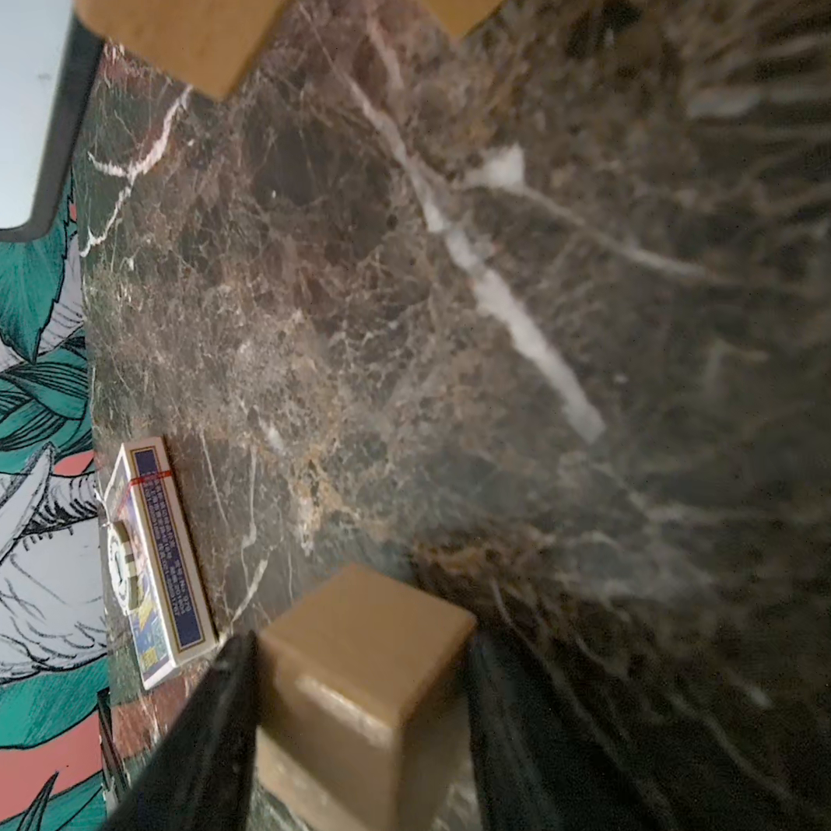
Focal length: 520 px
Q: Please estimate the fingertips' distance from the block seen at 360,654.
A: 0.010 m
